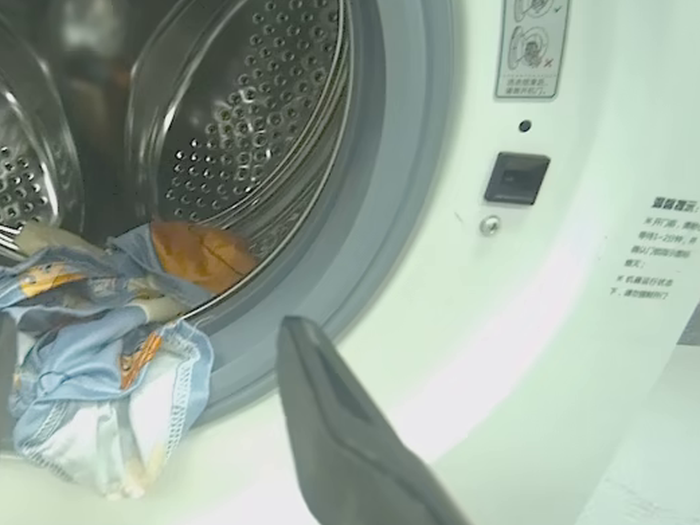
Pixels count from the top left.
The depth of the spot at pixel (x=388, y=26) is 257 mm.
Along the camera's viewing axis, the drum @ (x=90, y=62) is 539 mm out.
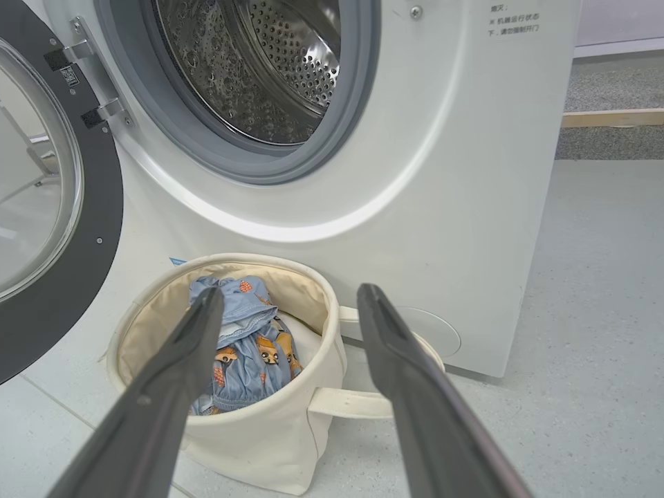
The depth of the spot at pixel (x=437, y=324) is 444 mm.
Along the camera's viewing axis, the spot at pixel (x=82, y=199) is 409 mm out.
